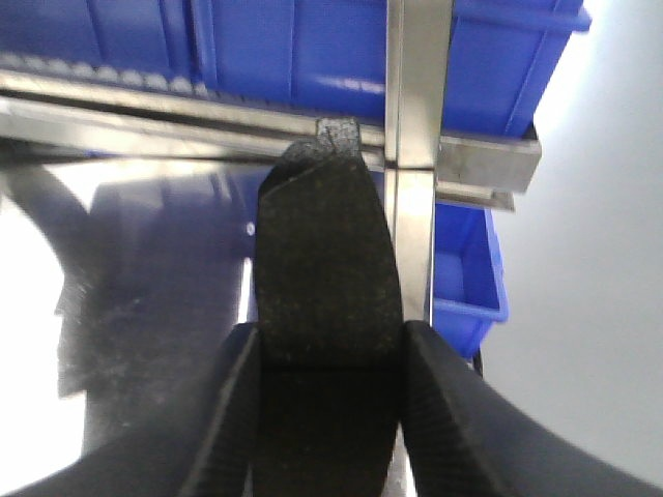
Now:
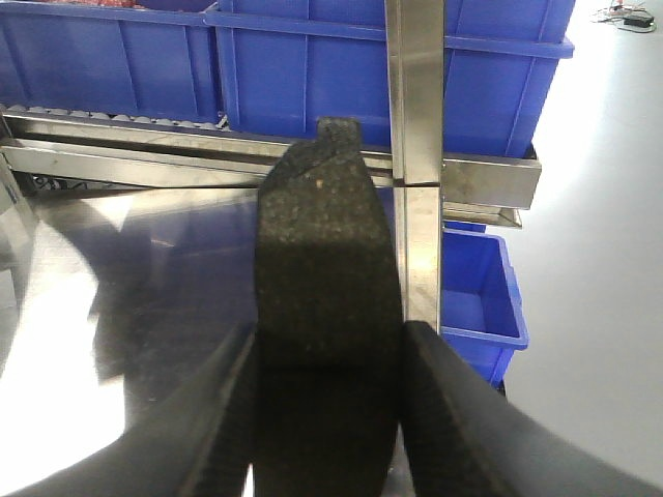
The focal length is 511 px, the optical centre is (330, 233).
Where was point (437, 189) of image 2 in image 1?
[432, 175]
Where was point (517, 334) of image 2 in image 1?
[497, 307]
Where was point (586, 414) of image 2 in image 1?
[553, 370]
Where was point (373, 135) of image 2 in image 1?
[365, 104]
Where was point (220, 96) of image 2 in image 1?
[194, 47]
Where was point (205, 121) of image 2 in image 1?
[178, 75]
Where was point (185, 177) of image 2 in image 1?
[157, 146]
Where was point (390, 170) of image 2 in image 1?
[382, 147]
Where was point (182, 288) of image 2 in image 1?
[154, 285]
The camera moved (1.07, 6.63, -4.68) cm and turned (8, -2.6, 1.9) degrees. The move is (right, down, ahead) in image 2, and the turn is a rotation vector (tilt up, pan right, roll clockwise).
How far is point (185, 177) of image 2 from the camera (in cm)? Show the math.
Same point in image 1: (157, 146)
Lens distortion: small
With the camera's turn undone = (157, 146) rotated by (-8, 2.6, -1.9) degrees = (183, 224)
Parallax in y = 224 - 177 = 47 px
Pixels from centre = 224 - 233 = -9 px
Depth = (focal length × move down - pixels from centre × move ahead) / parallax = (511 × 6.63 - (-9) × (-4.68)) / 47 = (3387.93 - 42.12) / 47 = 3345.81 / 47 = 71.2 cm
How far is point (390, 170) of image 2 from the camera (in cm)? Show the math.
Same point in image 1: (382, 147)
Lens distortion: small
With the camera's turn undone = (382, 147) rotated by (-8, 2.6, -1.9) degrees = (403, 217)
Parallax in y = 217 - 170 = 47 px
Pixels from centre = 217 - 233 = -16 px
Depth = (focal length × move down - pixels from centre × move ahead) / parallax = (511 × 6.63 - (-16) × (-4.68)) / 47 = (3387.93 - 74.88) / 47 = 3313.05 / 47 = 70.5 cm
